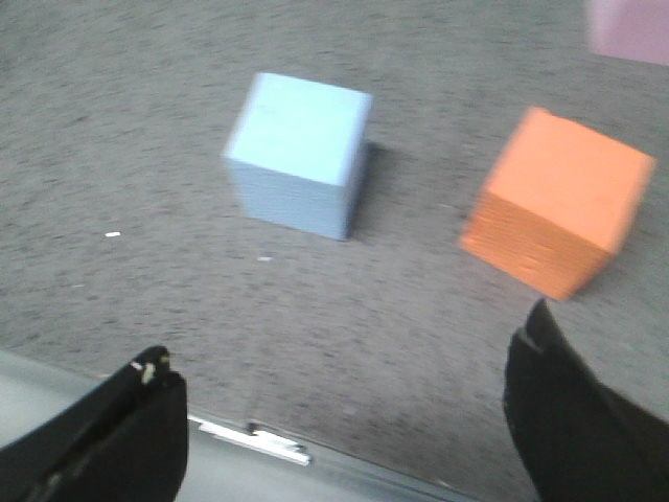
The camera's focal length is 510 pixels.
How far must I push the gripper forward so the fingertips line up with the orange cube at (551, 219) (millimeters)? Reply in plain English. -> In the gripper's forward direction, the gap from the tips to the orange cube at (551, 219) measures 124mm.
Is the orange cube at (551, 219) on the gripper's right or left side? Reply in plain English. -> From the hand's current position, the orange cube at (551, 219) is to the right.
